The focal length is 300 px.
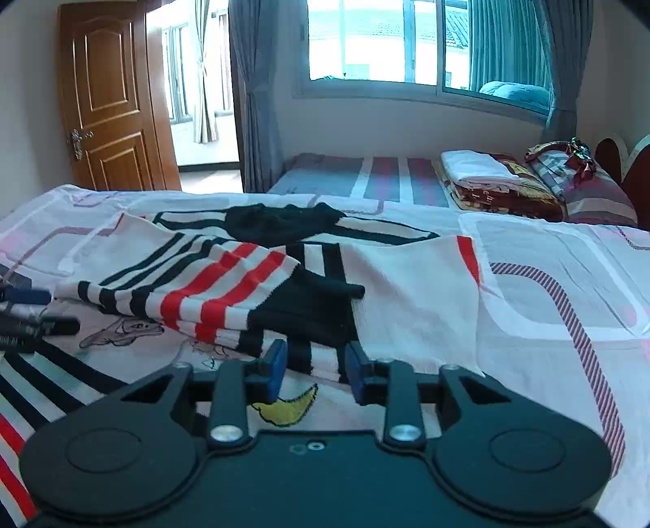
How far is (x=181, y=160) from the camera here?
11.090ft

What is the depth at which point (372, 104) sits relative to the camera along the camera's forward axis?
159.3 centimetres

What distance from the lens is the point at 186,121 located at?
3252 mm

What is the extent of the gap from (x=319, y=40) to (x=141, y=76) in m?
1.328

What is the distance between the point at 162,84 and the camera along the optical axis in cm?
182.4

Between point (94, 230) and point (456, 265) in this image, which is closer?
point (456, 265)

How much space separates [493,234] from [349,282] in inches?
8.92

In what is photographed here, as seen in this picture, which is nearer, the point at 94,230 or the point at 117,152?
the point at 94,230

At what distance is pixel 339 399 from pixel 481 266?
223 mm

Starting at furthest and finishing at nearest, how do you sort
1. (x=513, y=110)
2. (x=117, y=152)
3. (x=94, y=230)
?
1. (x=117, y=152)
2. (x=513, y=110)
3. (x=94, y=230)

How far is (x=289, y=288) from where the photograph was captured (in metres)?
0.268

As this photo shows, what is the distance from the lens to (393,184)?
4.489ft

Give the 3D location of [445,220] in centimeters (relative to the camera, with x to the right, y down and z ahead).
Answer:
(17.5, -8.0, 38.9)

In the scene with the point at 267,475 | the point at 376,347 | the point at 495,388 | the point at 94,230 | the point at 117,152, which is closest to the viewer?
the point at 267,475

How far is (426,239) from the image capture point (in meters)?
0.333

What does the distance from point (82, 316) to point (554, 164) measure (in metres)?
1.793

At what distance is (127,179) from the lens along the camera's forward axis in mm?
1762

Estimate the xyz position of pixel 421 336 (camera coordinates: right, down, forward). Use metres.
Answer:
(0.079, 0.046, 0.224)

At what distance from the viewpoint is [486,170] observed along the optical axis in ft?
3.588

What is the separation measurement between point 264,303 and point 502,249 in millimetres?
291

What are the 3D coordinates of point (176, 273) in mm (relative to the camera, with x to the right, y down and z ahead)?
(-143, -4, 276)

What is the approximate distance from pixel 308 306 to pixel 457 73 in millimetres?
3162

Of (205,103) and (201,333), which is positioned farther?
(205,103)
